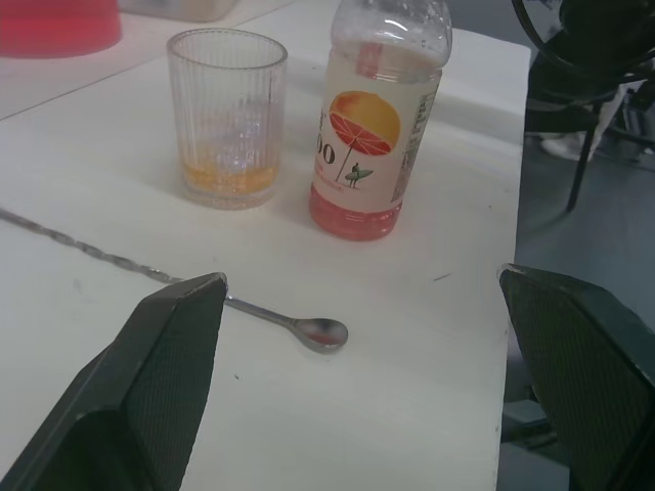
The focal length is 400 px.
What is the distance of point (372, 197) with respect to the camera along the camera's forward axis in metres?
0.239

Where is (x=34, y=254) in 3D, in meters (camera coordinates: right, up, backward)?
(-0.164, -0.005, -0.223)

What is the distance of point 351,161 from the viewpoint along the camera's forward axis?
0.226m

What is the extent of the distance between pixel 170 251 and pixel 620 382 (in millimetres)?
226

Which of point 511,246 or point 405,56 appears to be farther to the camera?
point 511,246

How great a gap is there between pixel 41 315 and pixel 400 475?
0.183 metres

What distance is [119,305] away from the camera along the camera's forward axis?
0.206m

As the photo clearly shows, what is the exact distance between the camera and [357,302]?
0.228 meters

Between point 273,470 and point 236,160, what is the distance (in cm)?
16.9

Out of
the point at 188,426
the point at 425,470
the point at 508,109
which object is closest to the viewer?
the point at 188,426

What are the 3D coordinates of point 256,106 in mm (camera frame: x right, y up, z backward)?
(-40, 78, -227)

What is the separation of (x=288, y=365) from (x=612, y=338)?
151 millimetres

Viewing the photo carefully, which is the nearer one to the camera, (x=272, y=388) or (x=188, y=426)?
(x=188, y=426)

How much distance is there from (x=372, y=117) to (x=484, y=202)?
0.152 metres

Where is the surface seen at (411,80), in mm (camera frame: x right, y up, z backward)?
(41, 80, -195)

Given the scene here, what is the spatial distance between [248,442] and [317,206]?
0.145 metres

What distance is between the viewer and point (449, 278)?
0.822 feet

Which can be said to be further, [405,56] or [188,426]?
[405,56]

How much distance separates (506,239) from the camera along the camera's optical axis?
0.941 ft

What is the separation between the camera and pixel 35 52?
39.3 centimetres

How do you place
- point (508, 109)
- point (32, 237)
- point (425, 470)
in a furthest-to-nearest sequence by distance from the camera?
point (508, 109) > point (32, 237) > point (425, 470)

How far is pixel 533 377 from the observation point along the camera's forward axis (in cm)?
8.5

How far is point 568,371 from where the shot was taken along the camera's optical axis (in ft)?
0.242
